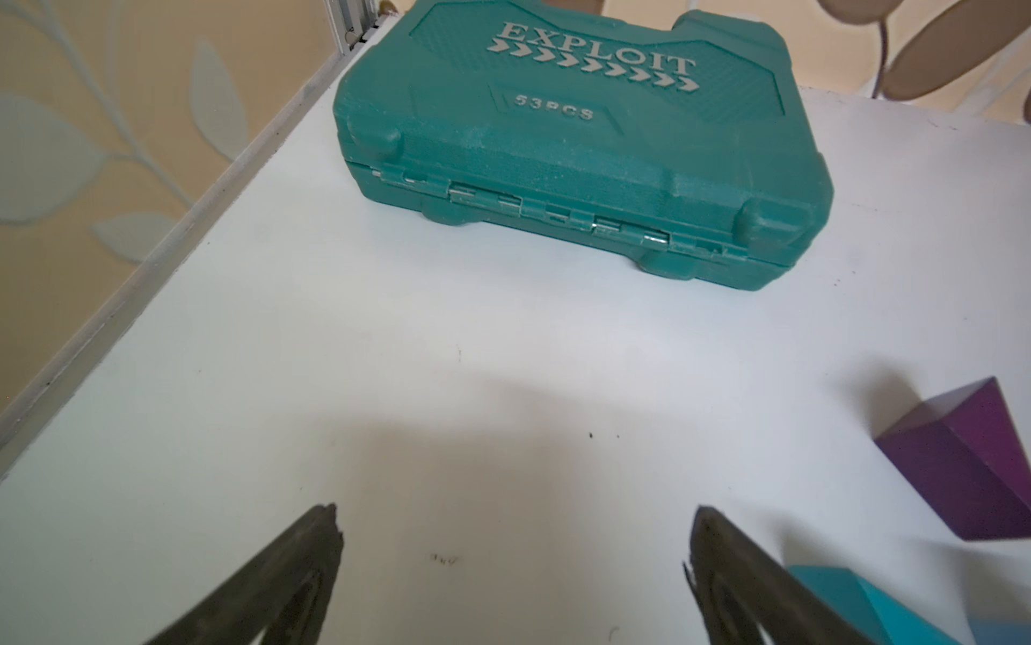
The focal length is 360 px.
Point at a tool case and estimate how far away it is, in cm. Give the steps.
Location: (603, 133)
Endpoints: (344, 76), (827, 172)
Span in pixels = √((827 − 344)² + (172 − 76)²) = 492 px
True span ≈ 23.3 cm
Depth = focal length × true span / span in pixels = 360 × 23.3 / 492 = 17.0 cm
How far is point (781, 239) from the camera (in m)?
0.16
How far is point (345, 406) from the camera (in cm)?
15.3
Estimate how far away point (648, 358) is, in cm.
17.3
